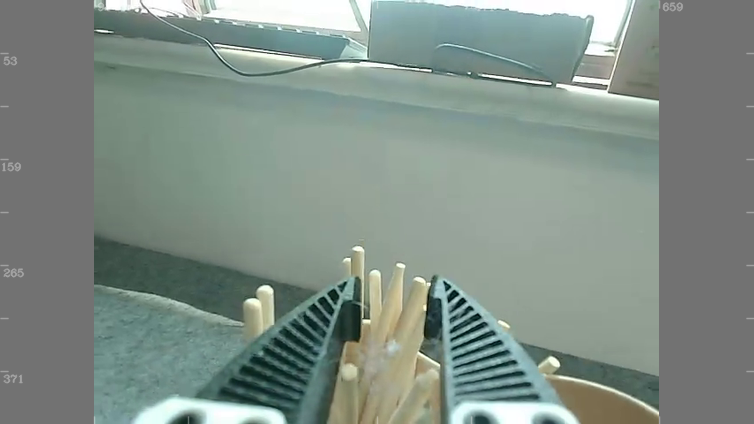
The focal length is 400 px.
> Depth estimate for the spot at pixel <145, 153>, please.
502mm
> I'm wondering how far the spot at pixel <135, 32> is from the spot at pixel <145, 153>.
150mm
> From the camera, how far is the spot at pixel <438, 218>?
416mm
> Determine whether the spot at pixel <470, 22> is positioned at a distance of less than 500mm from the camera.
Yes
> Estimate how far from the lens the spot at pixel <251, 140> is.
451mm
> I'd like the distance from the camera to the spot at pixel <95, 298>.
436mm
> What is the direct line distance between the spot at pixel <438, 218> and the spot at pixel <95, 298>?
385mm
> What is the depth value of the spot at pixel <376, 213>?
437mm
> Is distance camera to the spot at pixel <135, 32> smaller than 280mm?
No
